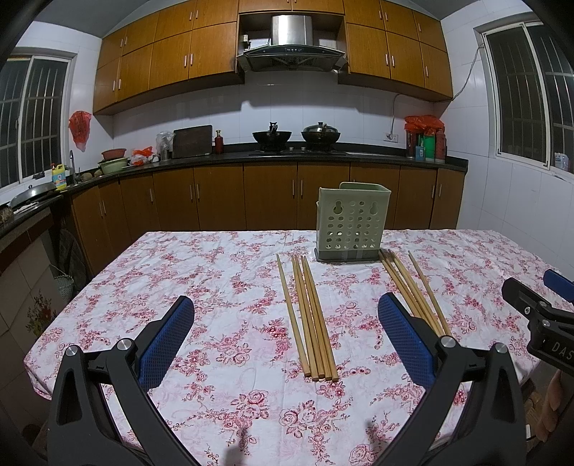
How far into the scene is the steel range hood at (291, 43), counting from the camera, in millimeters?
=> approximately 1326 mm
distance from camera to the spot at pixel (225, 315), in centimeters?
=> approximately 28.3 cm
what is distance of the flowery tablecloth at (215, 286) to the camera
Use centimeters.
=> approximately 34.3 cm
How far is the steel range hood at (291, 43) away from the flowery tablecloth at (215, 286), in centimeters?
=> approximately 192.9 cm
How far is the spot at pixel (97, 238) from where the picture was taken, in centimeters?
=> approximately 121.8 cm
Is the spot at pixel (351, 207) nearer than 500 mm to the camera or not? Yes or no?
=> yes
